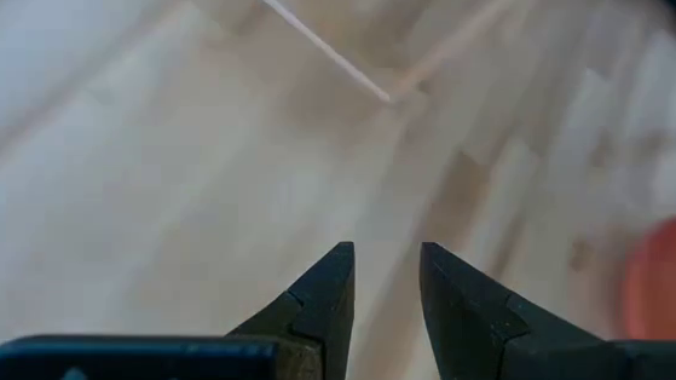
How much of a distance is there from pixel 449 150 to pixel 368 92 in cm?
8.1

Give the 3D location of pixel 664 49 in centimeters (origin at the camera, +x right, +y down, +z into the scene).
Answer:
(41.3, -17.8, 47.1)

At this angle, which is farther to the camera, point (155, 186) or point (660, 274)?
point (660, 274)

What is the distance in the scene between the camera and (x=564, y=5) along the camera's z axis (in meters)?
0.42

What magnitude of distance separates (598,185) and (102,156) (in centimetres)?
41.5

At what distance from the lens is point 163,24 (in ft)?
0.85

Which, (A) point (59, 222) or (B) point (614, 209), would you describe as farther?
(B) point (614, 209)

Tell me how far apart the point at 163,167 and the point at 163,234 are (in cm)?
4.0

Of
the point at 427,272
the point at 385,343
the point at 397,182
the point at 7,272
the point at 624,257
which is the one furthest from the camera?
the point at 624,257

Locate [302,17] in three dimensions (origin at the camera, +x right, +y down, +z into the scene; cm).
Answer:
(-2.6, -12.8, 29.1)

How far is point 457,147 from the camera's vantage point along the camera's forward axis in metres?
0.32

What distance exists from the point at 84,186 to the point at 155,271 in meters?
0.06

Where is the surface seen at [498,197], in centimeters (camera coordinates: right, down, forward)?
(13.6, 0.7, 32.4)

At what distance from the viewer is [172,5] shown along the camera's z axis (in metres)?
0.26

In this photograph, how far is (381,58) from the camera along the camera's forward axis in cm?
31.4

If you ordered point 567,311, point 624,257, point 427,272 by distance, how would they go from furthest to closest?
point 624,257
point 567,311
point 427,272

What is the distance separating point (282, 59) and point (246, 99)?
0.04 m

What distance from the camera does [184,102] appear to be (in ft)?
0.83

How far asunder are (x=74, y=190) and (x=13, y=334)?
0.08 metres

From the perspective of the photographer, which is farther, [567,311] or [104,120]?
[567,311]

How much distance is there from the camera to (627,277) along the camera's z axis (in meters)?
0.33

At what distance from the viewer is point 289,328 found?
6.1 cm

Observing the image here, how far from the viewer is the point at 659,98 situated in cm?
44.1
